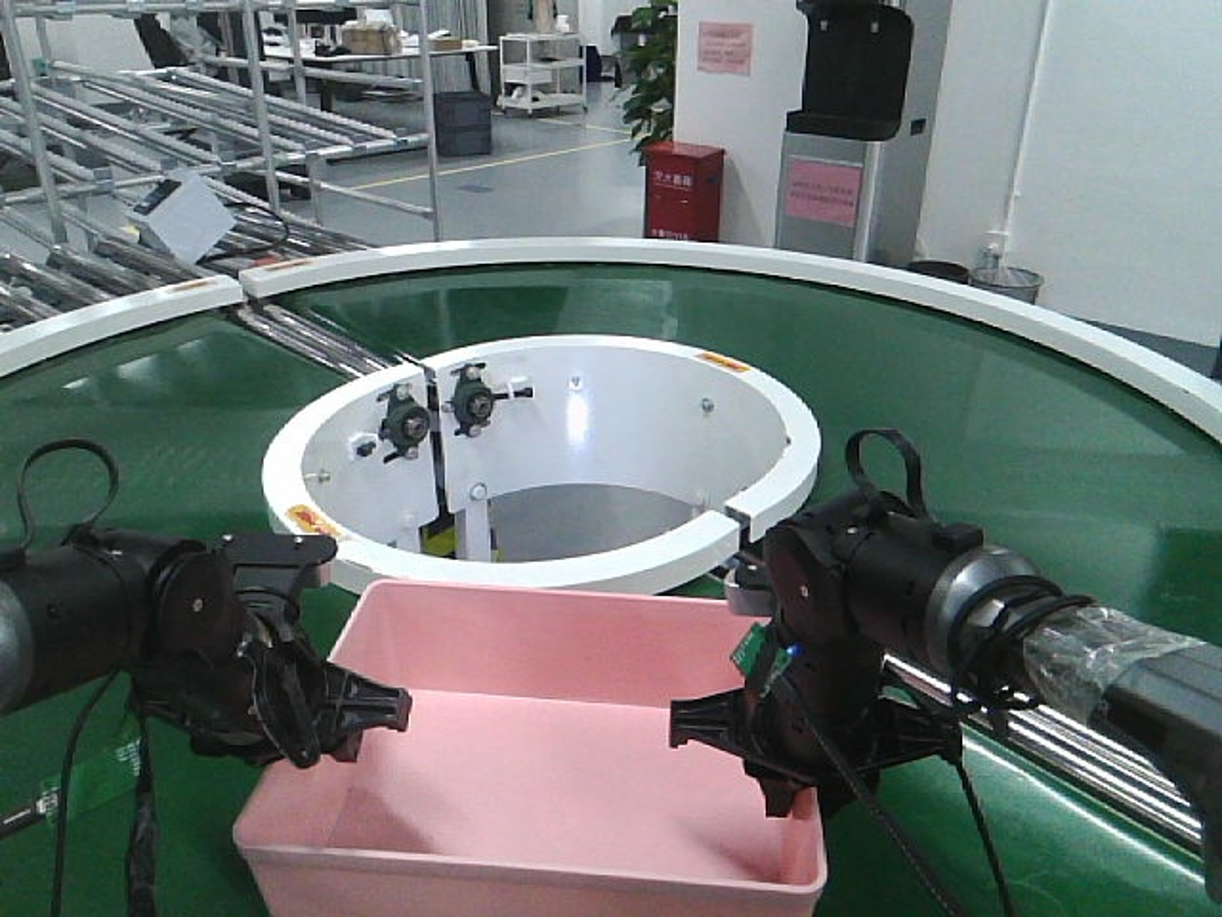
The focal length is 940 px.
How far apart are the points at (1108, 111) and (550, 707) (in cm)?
321.8
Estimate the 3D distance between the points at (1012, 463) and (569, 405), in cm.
60.8
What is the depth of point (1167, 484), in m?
1.071
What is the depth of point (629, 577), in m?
0.843
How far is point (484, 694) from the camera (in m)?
0.744
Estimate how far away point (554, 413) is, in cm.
138.7
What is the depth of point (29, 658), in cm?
33.0
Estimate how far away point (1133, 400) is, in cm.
127.1
